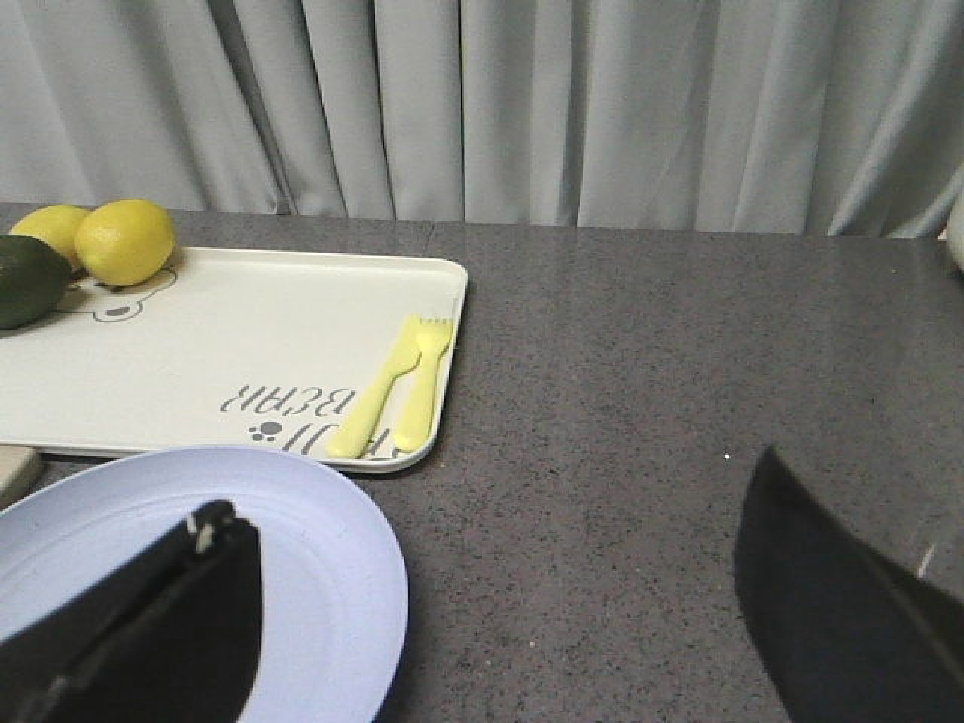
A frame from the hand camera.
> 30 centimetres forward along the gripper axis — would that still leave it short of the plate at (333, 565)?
no
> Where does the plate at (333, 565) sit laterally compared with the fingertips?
left: 7.6 centimetres
